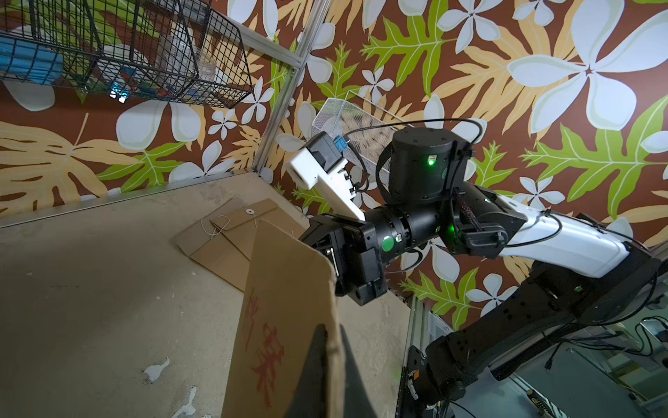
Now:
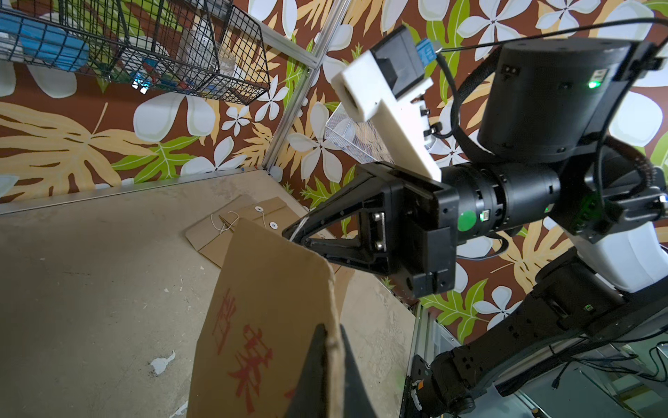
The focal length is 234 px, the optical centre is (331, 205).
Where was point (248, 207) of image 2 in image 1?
[239, 210]
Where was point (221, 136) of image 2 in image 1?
[208, 140]
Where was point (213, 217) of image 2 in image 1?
[204, 222]
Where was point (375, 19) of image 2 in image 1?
[357, 16]
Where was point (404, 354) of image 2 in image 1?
[400, 346]
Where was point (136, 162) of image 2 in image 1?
[122, 171]
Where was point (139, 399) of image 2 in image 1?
[134, 407]
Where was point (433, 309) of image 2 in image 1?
[428, 300]
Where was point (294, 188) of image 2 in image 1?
[285, 189]
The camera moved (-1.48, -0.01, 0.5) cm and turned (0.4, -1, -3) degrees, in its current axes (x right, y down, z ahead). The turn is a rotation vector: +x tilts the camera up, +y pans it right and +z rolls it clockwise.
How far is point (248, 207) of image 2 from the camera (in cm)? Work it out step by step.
Match in image 1: (239, 210)
Lens distortion: small
Without the rotation = (239, 210) rotated by (-0.4, 1, 3) degrees = (243, 207)
Parallax in x = 243 - 248 = -5 px, too small to triangulate
Depth: about 66.3 cm
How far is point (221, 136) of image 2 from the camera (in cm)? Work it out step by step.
Match in image 1: (208, 140)
Lens distortion: small
Without the rotation = (208, 140) rotated by (-0.4, 1, 3) degrees = (217, 136)
Parallax in x = 217 - 221 = -4 px, too small to triangulate
Depth: about 67.1 cm
